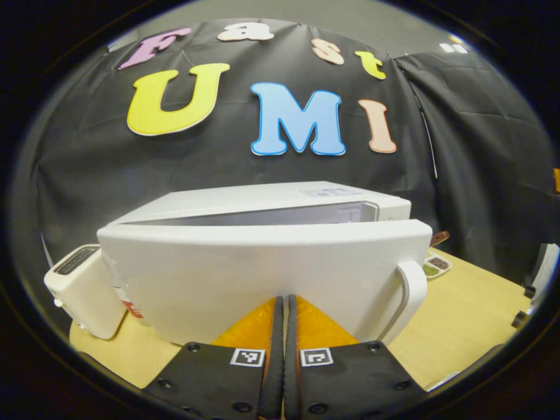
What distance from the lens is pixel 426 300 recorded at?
30.0 cm

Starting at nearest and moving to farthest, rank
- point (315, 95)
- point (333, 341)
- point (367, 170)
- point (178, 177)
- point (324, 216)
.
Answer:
point (333, 341) → point (324, 216) → point (178, 177) → point (315, 95) → point (367, 170)

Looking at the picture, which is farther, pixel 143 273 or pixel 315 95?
pixel 315 95

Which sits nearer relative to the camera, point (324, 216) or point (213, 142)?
point (324, 216)

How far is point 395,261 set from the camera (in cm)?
13.9

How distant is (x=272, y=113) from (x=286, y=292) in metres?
0.61

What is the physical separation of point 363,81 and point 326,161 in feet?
1.99

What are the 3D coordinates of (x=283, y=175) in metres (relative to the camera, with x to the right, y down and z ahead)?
(0.010, -0.129, 0.601)

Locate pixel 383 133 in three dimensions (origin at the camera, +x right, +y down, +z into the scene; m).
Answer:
(0.485, -0.417, 0.716)

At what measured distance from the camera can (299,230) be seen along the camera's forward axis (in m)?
0.14

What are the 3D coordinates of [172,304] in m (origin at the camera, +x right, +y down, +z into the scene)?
(-0.112, 0.109, 0.145)

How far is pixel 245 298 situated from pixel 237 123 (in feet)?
1.85

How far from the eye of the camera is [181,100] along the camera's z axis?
44.2cm

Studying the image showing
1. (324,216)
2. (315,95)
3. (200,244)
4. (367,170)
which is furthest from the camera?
(367,170)

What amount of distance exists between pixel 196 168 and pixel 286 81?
495 millimetres

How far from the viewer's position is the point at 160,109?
1.374 feet

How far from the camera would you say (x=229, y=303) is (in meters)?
0.14

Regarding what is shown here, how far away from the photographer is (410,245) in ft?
0.44

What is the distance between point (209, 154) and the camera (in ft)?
1.69

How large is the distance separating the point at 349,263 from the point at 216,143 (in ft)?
1.75

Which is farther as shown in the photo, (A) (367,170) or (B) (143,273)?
(A) (367,170)

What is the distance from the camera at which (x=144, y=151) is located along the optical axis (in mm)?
432

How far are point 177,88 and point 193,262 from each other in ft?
2.14
